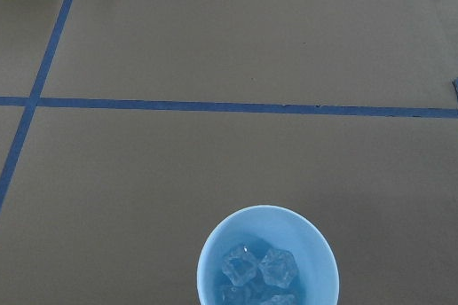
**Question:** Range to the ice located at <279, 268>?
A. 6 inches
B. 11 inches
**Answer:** B.

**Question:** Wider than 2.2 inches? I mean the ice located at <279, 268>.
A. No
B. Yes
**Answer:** A.

